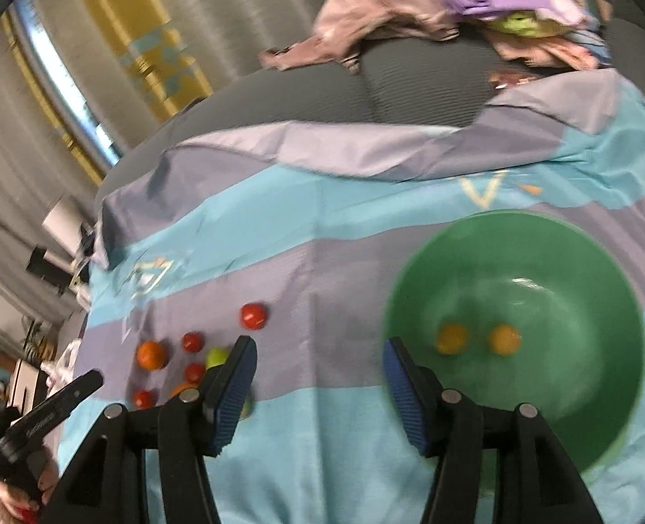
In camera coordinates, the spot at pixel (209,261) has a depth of 420 mm.
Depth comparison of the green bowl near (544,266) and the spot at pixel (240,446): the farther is the spot at pixel (240,446).
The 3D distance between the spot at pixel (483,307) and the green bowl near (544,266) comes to 72 mm.
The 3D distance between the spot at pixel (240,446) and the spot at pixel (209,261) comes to 291 mm.
